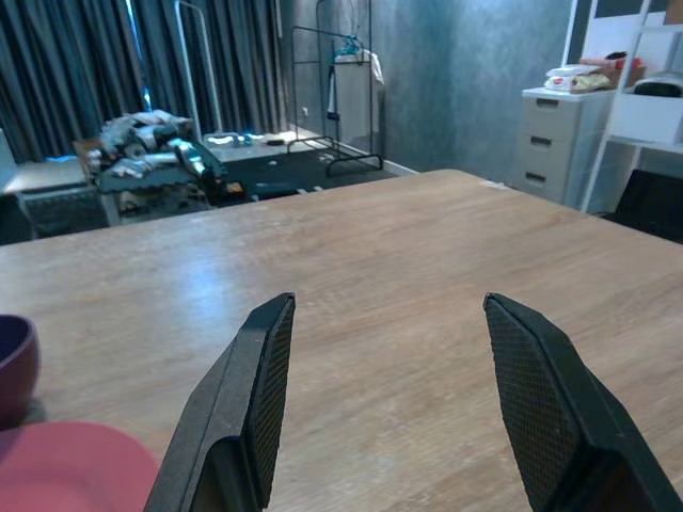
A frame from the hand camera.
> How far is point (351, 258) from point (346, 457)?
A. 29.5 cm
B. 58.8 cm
A. 29.5 cm
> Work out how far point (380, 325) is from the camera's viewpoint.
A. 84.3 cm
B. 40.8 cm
B. 40.8 cm
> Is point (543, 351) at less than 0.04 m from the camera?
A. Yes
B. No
B. No
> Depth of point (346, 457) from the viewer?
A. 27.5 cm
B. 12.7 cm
A. 27.5 cm
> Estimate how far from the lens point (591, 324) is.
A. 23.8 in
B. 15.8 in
B. 15.8 in
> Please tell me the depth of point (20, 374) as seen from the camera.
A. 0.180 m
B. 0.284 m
B. 0.284 m
